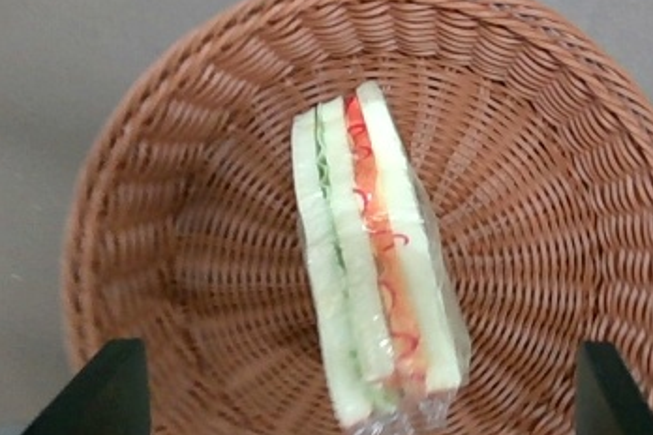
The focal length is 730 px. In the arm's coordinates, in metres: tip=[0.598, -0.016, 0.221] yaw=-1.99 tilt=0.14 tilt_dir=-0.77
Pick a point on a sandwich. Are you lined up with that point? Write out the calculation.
Sandwich: pixel (374, 257)
Going straight down, the gripper lands at: (374, 243)
Error right in the image: about 0.000 m
Error up in the image: about -0.004 m
Image right, in the arm's axes = (cos(yaw), sin(yaw)) = (cos(-1.99), sin(-1.99)) = (-0.407, -0.913)
Image up, in the arm's axes = (-sin(yaw), cos(yaw)) = (0.913, -0.407)
Move = error right * image right + error up * image up = 0.000 * (-0.407, -0.913) + (-0.004) * (0.913, -0.407) = (-0.004, 0.002) m
New position = tip + move = (0.598, -0.016) + (-0.004, 0.002) = (0.594, -0.014) m
Distance to move = sqrt((-0.004)^2 + 0.002^2) = 0.004 m
Lined up (within 0.02 m)? 0.004 < 0.02, so yes
